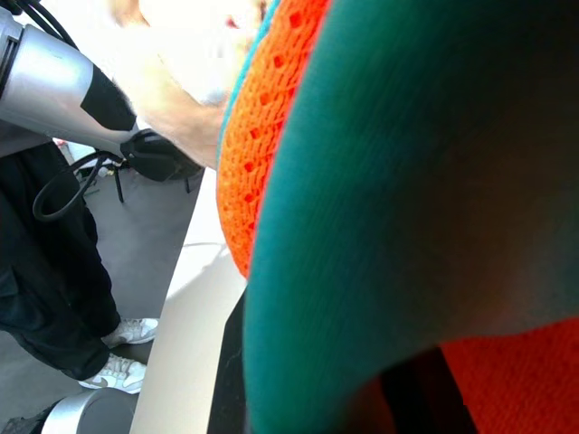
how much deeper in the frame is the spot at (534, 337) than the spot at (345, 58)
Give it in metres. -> 0.032
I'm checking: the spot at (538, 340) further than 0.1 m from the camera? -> No
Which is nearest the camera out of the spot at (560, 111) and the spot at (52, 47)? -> spot at (560, 111)
